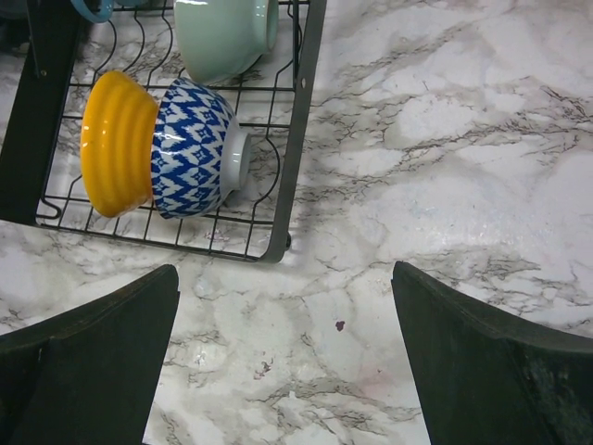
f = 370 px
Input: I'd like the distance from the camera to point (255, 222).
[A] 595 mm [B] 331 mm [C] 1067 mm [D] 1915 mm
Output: B
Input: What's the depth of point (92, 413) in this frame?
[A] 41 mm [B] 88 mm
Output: B
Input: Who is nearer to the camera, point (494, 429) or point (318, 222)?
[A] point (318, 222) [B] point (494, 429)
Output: B
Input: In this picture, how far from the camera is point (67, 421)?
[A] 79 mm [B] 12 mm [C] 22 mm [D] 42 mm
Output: A
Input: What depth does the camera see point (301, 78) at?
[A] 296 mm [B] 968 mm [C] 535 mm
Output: A
